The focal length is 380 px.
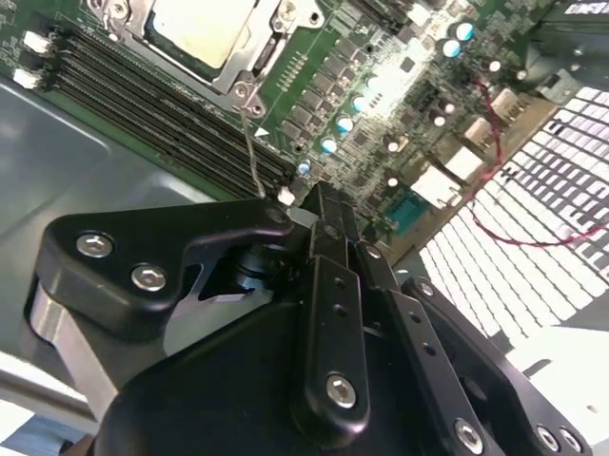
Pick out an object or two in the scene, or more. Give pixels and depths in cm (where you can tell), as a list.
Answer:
- cpu cover [249, 58]: 19.4 cm
- thin wire locking lever [251, 151]

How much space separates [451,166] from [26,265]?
0.638 ft

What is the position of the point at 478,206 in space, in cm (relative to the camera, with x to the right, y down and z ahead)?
(8.9, -1.0, 19.1)

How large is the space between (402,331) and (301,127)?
0.510 feet

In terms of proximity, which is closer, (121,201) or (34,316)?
(34,316)

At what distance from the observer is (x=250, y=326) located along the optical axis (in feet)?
0.25

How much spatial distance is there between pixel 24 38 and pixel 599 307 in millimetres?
278

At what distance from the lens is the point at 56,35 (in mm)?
184

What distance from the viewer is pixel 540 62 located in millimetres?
196

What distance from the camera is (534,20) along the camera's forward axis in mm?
190

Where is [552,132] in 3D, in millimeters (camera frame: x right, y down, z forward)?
(115, -43, 172)

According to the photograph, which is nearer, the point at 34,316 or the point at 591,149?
the point at 34,316

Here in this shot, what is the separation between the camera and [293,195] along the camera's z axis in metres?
0.22

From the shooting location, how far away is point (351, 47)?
0.19m

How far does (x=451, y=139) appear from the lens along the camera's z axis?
0.683 feet

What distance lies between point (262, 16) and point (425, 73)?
0.09m

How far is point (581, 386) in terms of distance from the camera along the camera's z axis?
0.36 m

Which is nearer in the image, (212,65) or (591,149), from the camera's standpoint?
(591,149)
